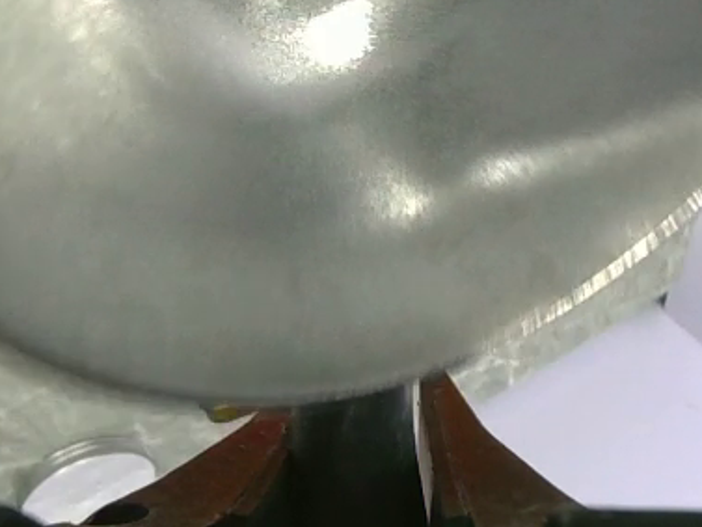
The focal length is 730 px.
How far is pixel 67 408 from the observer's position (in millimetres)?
429

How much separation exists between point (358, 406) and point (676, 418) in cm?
74.4

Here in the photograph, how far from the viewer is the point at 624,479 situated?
2.259 ft

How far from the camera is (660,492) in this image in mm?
675

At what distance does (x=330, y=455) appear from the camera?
0.07m

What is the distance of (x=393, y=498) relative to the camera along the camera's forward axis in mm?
74

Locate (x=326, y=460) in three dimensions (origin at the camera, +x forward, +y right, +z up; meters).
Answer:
(0.073, -0.002, -0.020)

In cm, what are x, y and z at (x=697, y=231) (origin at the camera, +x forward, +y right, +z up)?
(71.7, 34.9, 3.2)

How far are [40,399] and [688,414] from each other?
0.61m

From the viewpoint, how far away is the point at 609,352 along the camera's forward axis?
783 millimetres

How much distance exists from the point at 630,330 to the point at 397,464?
788 millimetres

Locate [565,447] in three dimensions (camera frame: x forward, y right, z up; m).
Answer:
(0.719, 0.216, -0.186)

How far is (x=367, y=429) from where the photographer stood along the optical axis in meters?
0.07

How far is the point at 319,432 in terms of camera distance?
74 millimetres

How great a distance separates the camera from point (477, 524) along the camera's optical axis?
0.07 meters
